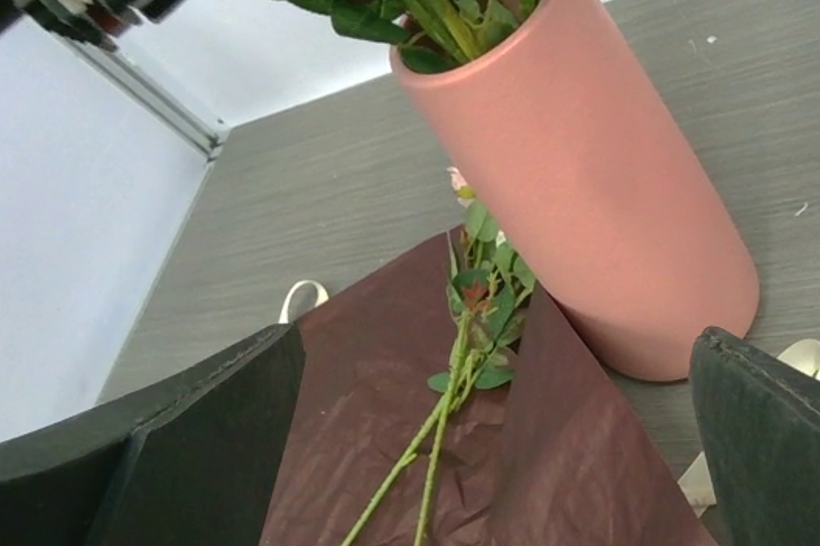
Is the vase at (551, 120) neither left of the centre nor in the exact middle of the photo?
yes
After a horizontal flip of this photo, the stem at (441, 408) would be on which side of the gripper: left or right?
right
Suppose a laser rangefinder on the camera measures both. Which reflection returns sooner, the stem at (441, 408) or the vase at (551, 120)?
the vase
